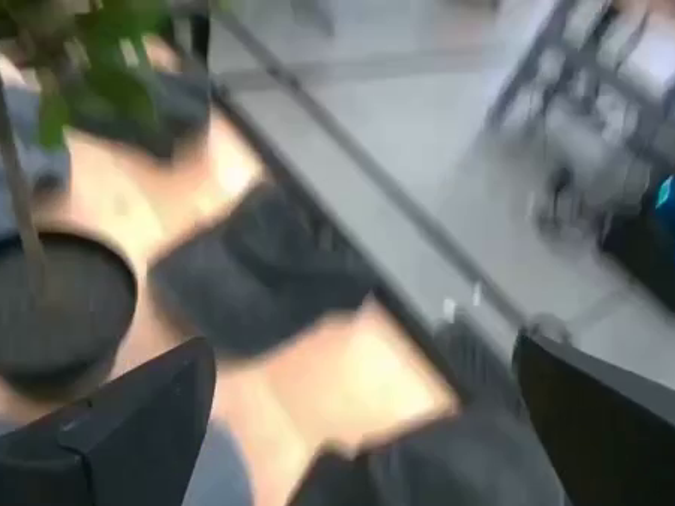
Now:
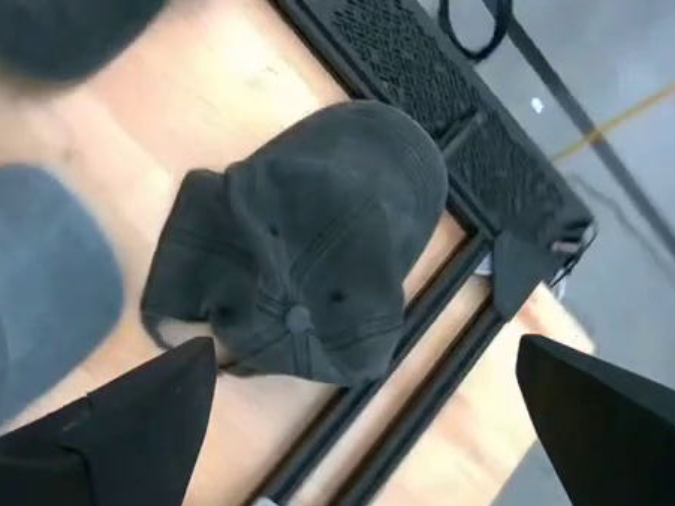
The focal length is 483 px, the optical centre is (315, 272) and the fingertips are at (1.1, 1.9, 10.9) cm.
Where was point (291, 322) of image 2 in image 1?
out of view
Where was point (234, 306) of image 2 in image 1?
out of view
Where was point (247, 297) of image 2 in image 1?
out of view
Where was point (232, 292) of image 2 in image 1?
out of view
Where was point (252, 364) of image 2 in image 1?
out of view
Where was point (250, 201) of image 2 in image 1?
[386, 472]
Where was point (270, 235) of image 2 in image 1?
out of view
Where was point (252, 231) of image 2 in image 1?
[386, 498]
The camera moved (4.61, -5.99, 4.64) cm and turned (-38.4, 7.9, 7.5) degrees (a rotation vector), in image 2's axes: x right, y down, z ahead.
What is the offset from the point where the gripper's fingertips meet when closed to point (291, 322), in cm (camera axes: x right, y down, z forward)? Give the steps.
Match in image 1: out of view, so can't triangulate
Depth by eye ≈ 31.1 cm
Right of the camera = (x - centre x) · depth / focal length = (291 - 315) · 31.1 / 483 = -1.5 cm
Down from the camera = (y - centre y) · depth / focal length = (322 - 272) · 31.1 / 483 = 3.2 cm
From the fingertips = (right, down, depth) - fingertips = (-1.5, 3.2, 31.1) - (1.1, 1.9, 10.9) = (-2.6, 1.3, 20.2) cm
Between the fingers? no
